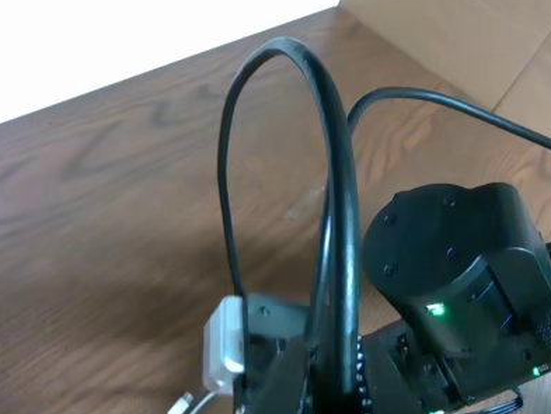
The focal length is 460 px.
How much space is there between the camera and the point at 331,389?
0.081 m

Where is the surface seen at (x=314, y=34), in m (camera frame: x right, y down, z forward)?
(0.079, -0.338, 0.884)

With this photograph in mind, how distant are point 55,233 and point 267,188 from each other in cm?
24.2

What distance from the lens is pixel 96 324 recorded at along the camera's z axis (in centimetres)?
44.4

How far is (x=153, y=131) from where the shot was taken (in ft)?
2.024

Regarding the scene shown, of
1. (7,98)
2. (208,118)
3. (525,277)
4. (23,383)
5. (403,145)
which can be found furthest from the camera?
(403,145)

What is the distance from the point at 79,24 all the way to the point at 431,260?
530 millimetres

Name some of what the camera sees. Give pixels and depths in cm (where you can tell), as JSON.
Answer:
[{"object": "white cord", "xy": [177, 413]}, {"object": "white charger block", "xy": [225, 354], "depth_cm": 21.1}, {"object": "black cable", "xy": [335, 157]}]

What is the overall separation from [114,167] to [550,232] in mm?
647

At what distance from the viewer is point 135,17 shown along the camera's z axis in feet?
1.993

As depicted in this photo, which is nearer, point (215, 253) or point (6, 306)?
point (6, 306)

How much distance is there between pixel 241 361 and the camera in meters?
0.211

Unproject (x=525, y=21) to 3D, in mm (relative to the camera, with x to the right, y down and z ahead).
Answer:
(444, -330, 752)

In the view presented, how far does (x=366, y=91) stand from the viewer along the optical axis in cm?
80.3

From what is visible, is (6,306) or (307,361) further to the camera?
(6,306)

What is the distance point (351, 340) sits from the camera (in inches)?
3.21

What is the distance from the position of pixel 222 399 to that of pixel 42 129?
38.0 centimetres

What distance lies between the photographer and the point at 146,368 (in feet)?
1.406
